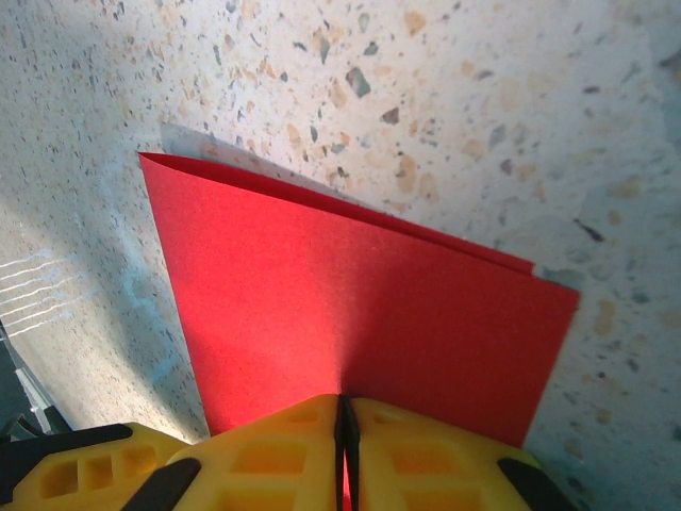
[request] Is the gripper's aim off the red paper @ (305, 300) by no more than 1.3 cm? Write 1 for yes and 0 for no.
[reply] 0
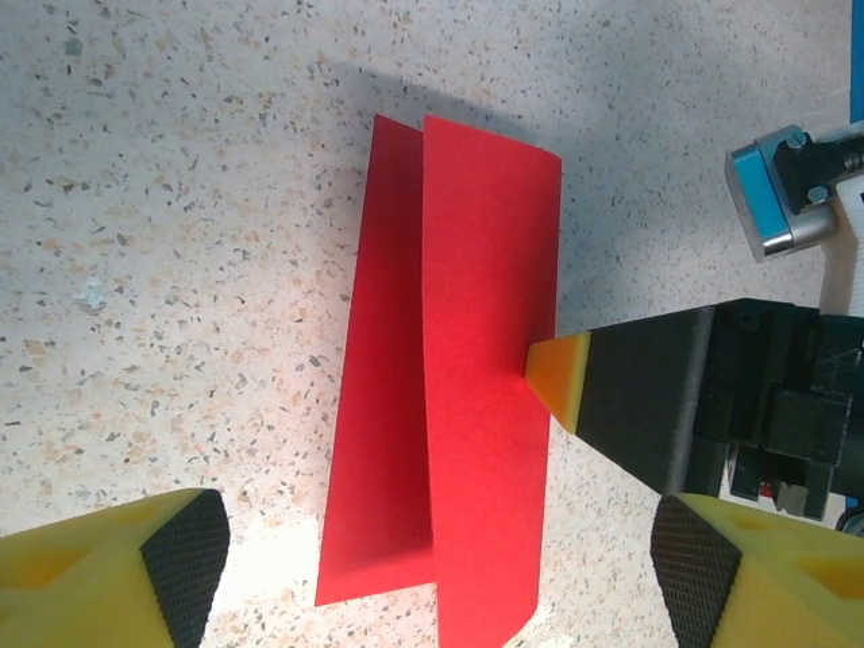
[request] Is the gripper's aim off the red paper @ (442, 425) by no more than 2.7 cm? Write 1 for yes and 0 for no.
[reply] 0
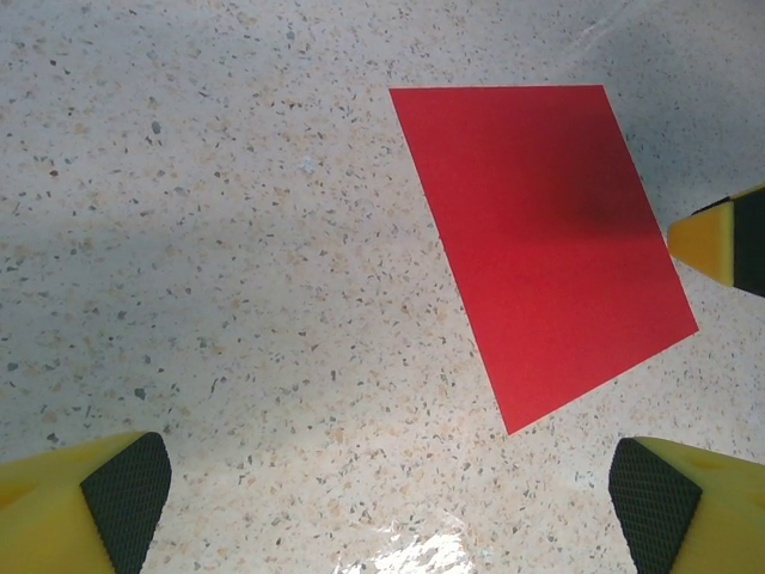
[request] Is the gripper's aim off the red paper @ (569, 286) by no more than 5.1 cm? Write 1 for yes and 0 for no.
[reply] 0
